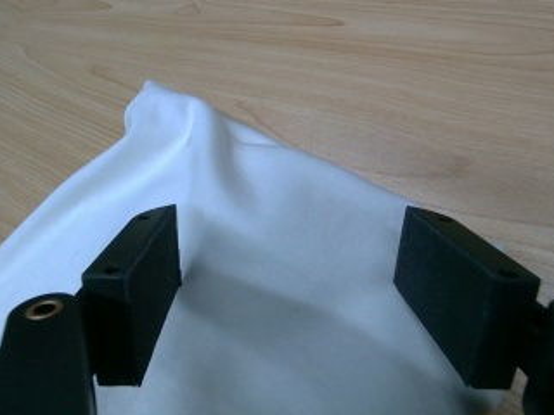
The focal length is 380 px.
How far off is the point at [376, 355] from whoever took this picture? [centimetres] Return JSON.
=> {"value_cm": 8.7}
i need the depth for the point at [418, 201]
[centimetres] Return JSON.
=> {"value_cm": 12.7}
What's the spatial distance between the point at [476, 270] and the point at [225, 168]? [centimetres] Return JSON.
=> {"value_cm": 7.6}
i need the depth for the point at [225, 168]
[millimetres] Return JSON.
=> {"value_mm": 119}
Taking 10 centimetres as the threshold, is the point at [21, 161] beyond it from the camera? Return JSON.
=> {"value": true}
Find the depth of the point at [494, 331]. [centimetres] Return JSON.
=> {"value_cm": 6.8}
